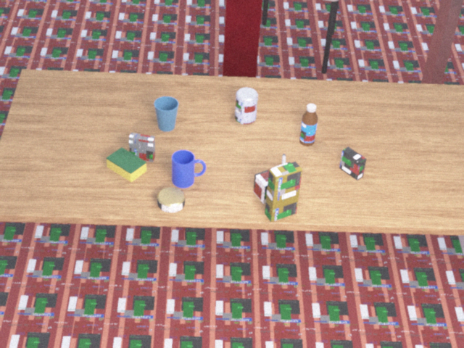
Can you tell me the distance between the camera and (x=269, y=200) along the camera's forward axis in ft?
8.411

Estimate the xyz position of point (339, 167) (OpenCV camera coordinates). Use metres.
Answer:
(0.352, -0.020, 2.796)

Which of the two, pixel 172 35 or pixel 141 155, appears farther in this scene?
pixel 172 35

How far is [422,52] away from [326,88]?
172.1 centimetres

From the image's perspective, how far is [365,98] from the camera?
309.2cm

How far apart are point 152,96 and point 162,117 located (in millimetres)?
213

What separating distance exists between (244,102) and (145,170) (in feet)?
1.373

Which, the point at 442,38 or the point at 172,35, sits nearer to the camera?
the point at 442,38

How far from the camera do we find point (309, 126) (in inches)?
110.94

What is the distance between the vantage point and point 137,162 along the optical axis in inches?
106.77

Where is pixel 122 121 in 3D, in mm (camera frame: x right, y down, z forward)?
(-376, -180, 2927)

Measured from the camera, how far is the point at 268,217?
8.548ft

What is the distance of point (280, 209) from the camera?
2581 millimetres

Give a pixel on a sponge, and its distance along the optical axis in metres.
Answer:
[126,164], 2.704 metres

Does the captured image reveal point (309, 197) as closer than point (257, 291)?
Yes

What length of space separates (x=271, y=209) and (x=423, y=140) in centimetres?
68.5

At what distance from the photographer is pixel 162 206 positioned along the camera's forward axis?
260.0cm

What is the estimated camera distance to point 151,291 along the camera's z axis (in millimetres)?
3330

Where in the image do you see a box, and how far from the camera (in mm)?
(283, 191), 2533 mm
